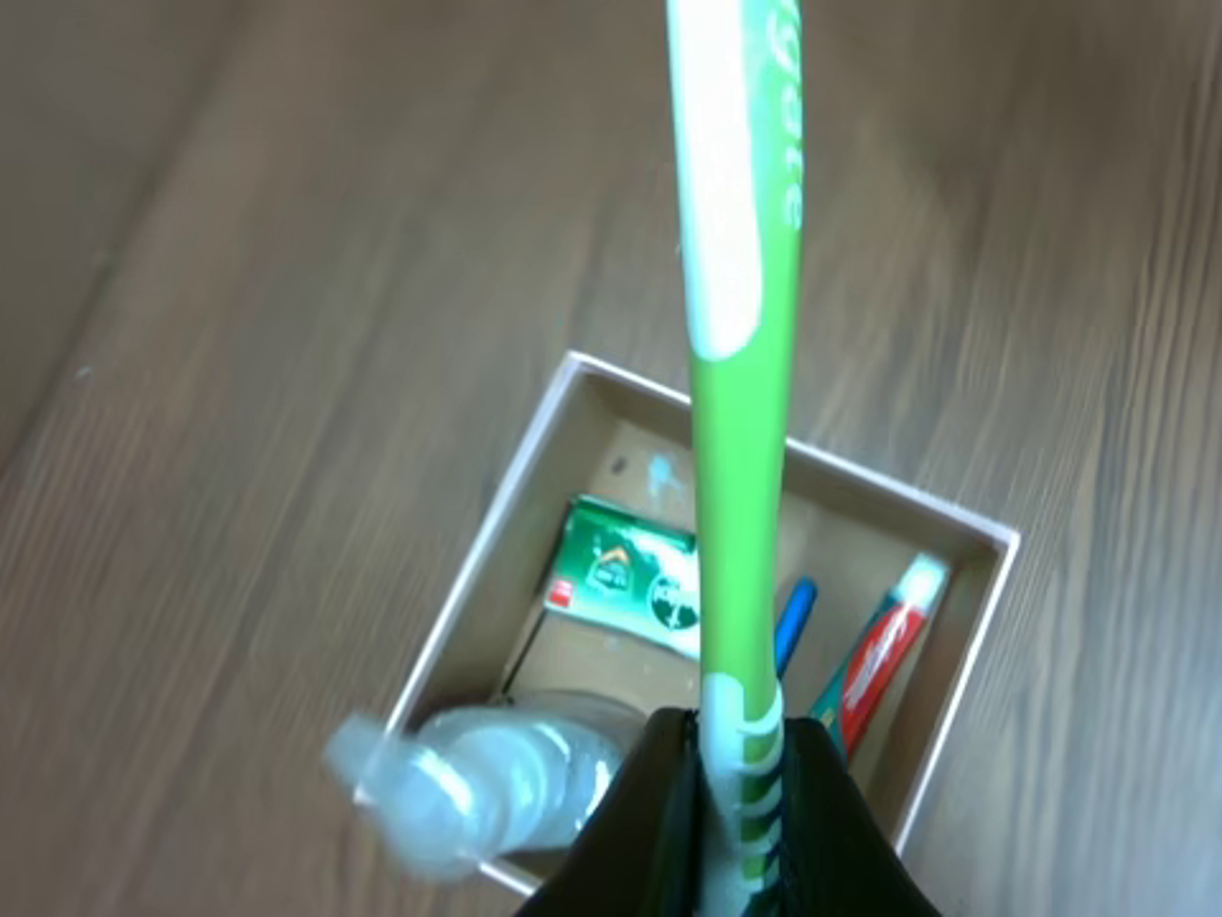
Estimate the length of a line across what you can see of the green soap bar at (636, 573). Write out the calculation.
Physical span ≈ 5.0 cm
Endpoints: (618, 628), (653, 524)
Span in pixels = √((653 - 618)² + (628 - 524)²) = 110 px
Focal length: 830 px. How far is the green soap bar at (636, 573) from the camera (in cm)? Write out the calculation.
Distance from the camera = focal length × physical span / span in pixels = 830 × 5.0 / 110 = 37.7 cm
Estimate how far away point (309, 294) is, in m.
0.45
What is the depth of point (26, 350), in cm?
42.6
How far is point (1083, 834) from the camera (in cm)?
37.4
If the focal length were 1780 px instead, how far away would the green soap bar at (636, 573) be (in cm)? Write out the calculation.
Distance from the camera = focal length × physical span / span in pixels = 1780 × 5.0 / 110 = 80.9 cm
